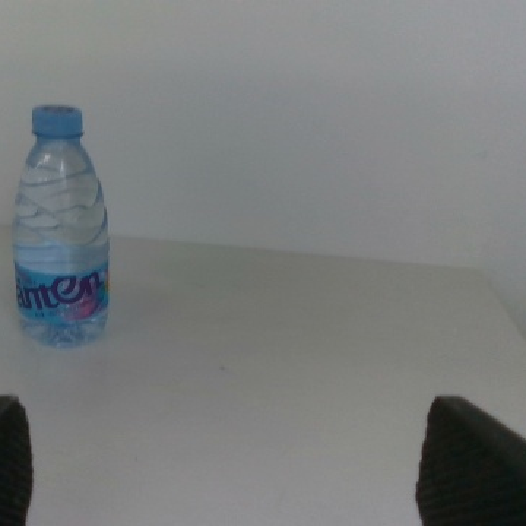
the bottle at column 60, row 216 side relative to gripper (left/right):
left
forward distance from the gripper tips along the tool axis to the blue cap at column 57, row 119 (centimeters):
33.3
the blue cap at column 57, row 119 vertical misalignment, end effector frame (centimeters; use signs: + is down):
-0.9
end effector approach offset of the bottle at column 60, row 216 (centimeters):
32.5
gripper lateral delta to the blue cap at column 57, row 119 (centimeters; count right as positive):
-9.8
